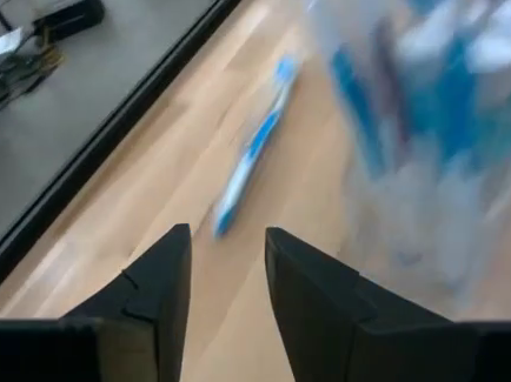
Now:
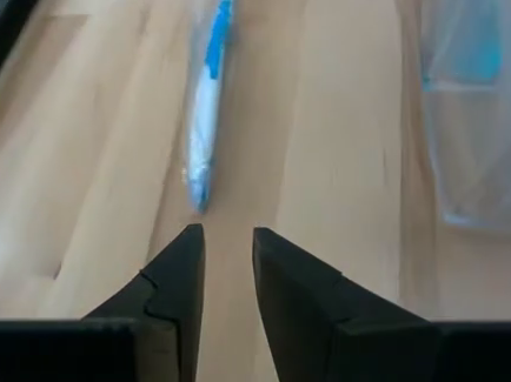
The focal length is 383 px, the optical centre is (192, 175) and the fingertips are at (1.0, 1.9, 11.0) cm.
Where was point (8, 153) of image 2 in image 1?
[119, 184]
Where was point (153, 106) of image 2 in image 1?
[211, 171]
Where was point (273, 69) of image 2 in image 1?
[290, 163]
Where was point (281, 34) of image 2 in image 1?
[302, 143]
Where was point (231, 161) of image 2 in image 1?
[248, 211]
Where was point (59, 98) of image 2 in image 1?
[157, 156]
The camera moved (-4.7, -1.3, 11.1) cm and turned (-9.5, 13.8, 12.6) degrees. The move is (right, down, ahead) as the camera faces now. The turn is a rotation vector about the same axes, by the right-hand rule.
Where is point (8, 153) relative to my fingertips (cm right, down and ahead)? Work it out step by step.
Match in image 1: (119, 184)
Lens distortion: small
Without the rotation = (119, 184) rotated by (9.5, -13.8, -12.6) degrees = (13, 146)
Shift in y = 146 - 153 = -7 px, too small to triangulate
Depth by eye ≈ 22.4 cm
Right of the camera = (x - centre x) * depth / focal length = (8 - 192) * 22.4 / 383 = -10.8 cm
Down from the camera = (y - centre y) * depth / focal length = (153 - 175) * 22.4 / 383 = -1.3 cm
From the fingertips = (right, down, depth) - fingertips = (-10.8, -1.3, 22.4) - (1.0, 1.9, 11.0) = (-11.8, -3.2, 11.4) cm
Between the fingers? no
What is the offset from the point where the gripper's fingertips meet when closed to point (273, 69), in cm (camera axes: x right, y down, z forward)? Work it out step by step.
Match in image 1: (290, 163)
Lens distortion: small
Without the rotation = (290, 163) rotated by (9.5, -13.8, -12.6) degrees = (185, 89)
Shift in x = 185 - 273 = -88 px
Pixels from centre = 185 - 192 = -7 px
Depth = (focal length * move right - pixels from centre * move ahead) / shift = (383 * (-4.7) - (-7) * 11.1) / (-88) = (-1800.1 - (-77.7)) / (-88) = -1722.4 / (-88) = 19.6 cm
Right of the camera = (x - centre x) * depth / focal length = (273 - 192) * 19.6 / 383 = 4.1 cm
Down from the camera = (y - centre y) * depth / focal length = (69 - 175) * 19.6 / 383 = -5.4 cm
From the fingertips = (right, down, depth) - fingertips = (4.1, -5.4, 19.6) - (1.0, 1.9, 11.0) = (3.1, -7.3, 8.6) cm
Between the fingers? no
